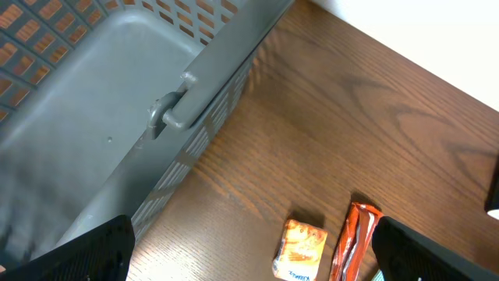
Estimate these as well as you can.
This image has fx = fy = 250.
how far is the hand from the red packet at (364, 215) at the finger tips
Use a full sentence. From the end effector fingertips to the red packet at (364, 215) it is 30.4 cm.
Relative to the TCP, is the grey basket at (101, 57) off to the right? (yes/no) no
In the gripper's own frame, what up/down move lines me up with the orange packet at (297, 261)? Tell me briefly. Shift 20.7 cm down.
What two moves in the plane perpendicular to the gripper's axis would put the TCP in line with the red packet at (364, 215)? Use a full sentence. It's 15.6 cm to the right and 17.3 cm down in the gripper's frame.
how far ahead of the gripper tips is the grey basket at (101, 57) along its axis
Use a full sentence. The axial distance from the jaws to the grey basket at (101, 57) is 28.3 cm.
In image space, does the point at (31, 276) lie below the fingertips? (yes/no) Yes.
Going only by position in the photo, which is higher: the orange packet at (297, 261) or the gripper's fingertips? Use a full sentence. The gripper's fingertips are higher in the photo.
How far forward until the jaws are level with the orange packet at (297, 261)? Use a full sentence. In the gripper's forward direction, the gap from the tips to the orange packet at (297, 261) measures 15.1 cm.
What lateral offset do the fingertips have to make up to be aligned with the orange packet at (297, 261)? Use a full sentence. The off-center distance of the orange packet at (297, 261) from the gripper centerline is 5.9 cm to the right.
